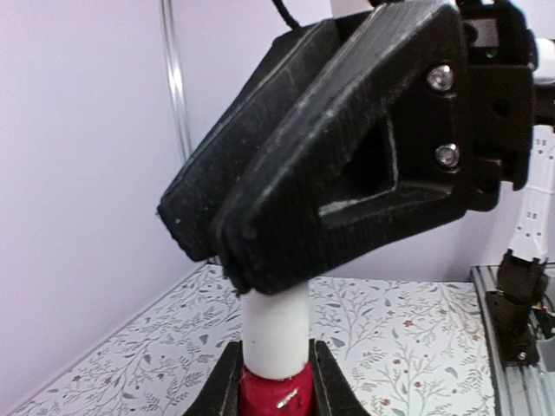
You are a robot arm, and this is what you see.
Estimate the camera's range to the spot at x=116, y=121.
[a] 30.2 cm [b] 15.2 cm [c] 60.0 cm
[c] 60.0 cm

Estimate the true distance between the spot at x=179, y=306 and the spot at x=87, y=138.
[a] 110.6 cm [b] 43.1 cm [c] 26.9 cm [d] 69.0 cm
[b] 43.1 cm

Is it the spot at x=87, y=138 or the spot at x=179, y=306 that's farther from the camera?
[a] the spot at x=179, y=306 [b] the spot at x=87, y=138
[a] the spot at x=179, y=306

What's the 3D distance the spot at x=214, y=121 to the spot at x=395, y=260?
[a] 57.8 cm [b] 40.4 cm
[a] 57.8 cm

Estimate the camera's range to the spot at x=214, y=121.
[a] 47.1 cm [b] 119.6 cm [c] 190.5 cm [d] 75.1 cm
[d] 75.1 cm

Check which of the spot at x=267, y=360 and the spot at x=395, y=260 is farther from the camera.
[a] the spot at x=267, y=360 [b] the spot at x=395, y=260
[b] the spot at x=395, y=260

Along the viewing direction, how far away is the spot at x=50, y=380?
[a] 18.7 cm [b] 38.7 cm [c] 79.9 cm [d] 164.9 cm
[b] 38.7 cm

